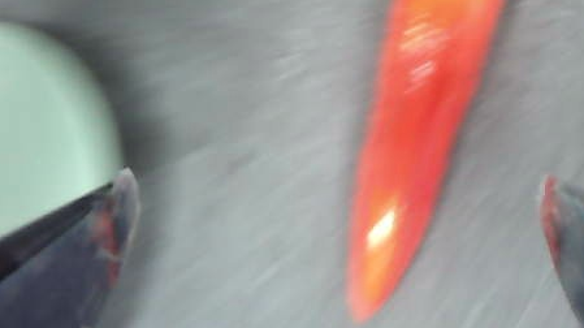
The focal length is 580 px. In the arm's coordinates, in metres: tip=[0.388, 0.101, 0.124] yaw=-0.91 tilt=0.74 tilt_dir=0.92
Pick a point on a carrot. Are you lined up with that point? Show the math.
Carrot: pixel (449, 1)
Spot straight below the gripper: (391, 228)
Error right in the picture ≈ 0.025 m
Error up in the picture ≈ 0.079 m
Picture right, in the arm's axes = (cos(yaw), sin(yaw)) = (cos(-0.91), sin(-0.91)) = (0.614, -0.790)
Picture up, in the arm's axes = (-sin(yaw), cos(yaw)) = (0.790, 0.614)
Move = error right × picture right + error up × picture up = 0.025 × (0.614, -0.790) + 0.079 × (0.790, 0.614) = (0.078, 0.029) m
New position = tip + move = (0.388, 0.101) + (0.078, 0.029) = (0.466, 0.130) m
Distance to move = √(0.078² + 0.029²) = 0.083 m
Lined up (within 0.02 m)? 0.083 ≥ 0.02, so no
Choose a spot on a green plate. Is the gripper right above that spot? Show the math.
Green plate: pixel (17, 133)
Spot straight below the gripper: (391, 228)
Error right in the picture ≈ -0.185 m
Error up in the picture ≈ 0.049 m
Picture right, in the arm's axes = (cos(yaw), sin(yaw)) = (cos(-0.91), sin(-0.91)) = (0.614, -0.790)
Picture up, in the arm's axes = (-sin(yaw), cos(yaw)) = (0.790, 0.614)
Move = error right × picture right + error up × picture up = -0.185 × (0.614, -0.790) + 0.049 × (0.790, 0.614) = (-0.075, 0.176) m
New position = tip + move = (0.388, 0.101) + (-0.075, 0.176) = (0.313, 0.277) m
Distance to move = √((-0.075)² + 0.176²) = 0.191 m
Lined up (within 0.02 m)? 0.191 ≥ 0.02, so no
